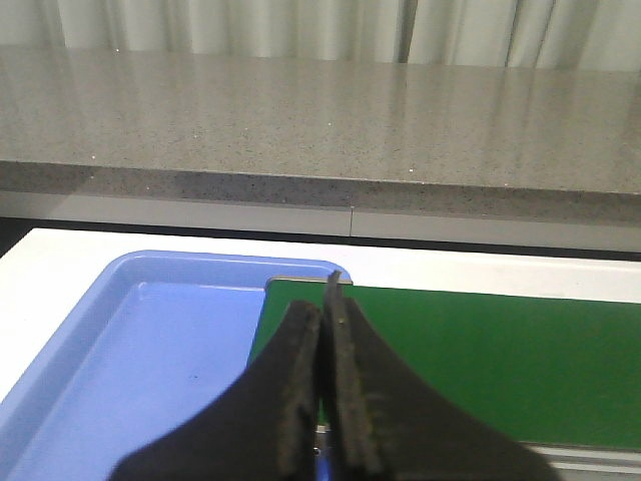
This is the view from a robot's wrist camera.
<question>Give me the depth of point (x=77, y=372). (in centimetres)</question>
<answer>43.4</answer>
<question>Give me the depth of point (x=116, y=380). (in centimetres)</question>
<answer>42.9</answer>
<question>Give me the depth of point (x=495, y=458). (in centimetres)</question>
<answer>5.9</answer>
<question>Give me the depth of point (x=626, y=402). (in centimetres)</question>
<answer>34.3</answer>
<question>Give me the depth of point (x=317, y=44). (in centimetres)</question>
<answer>105.7</answer>
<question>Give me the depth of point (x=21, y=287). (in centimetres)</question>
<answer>53.5</answer>
